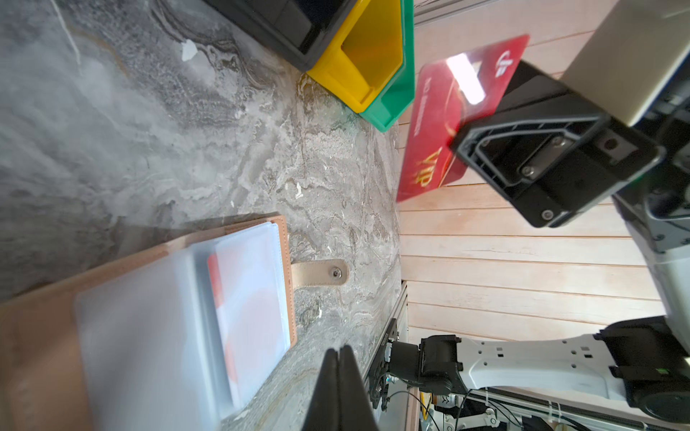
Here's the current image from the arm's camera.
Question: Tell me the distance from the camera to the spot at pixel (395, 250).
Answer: 620 millimeters

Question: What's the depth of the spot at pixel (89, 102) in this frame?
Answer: 92 millimeters

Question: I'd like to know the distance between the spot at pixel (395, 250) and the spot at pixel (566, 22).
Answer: 643 millimeters

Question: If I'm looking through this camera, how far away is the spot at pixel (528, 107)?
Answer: 138 millimeters

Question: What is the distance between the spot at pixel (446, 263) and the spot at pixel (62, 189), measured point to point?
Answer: 796 millimeters

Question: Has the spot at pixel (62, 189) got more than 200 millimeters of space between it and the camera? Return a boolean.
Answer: false

